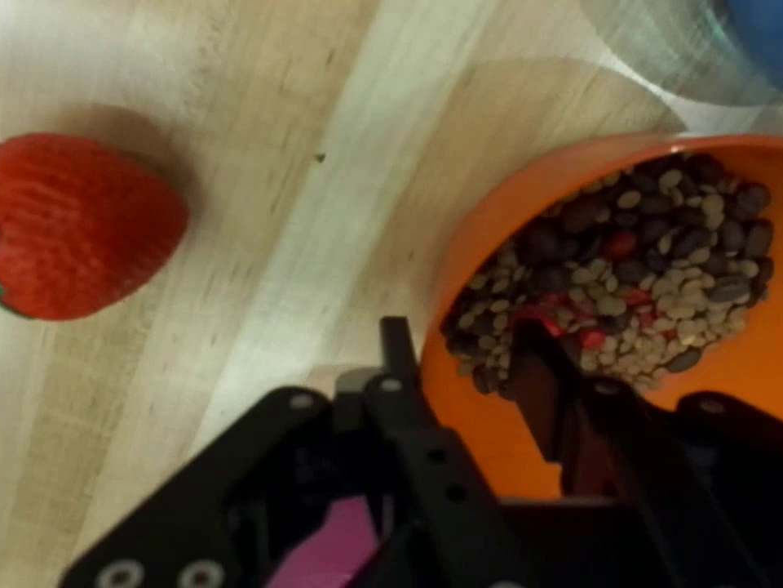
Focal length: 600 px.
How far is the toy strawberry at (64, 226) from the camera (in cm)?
14.1
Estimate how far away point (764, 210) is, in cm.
16.6
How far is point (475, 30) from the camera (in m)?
0.15
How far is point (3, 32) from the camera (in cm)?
14.7
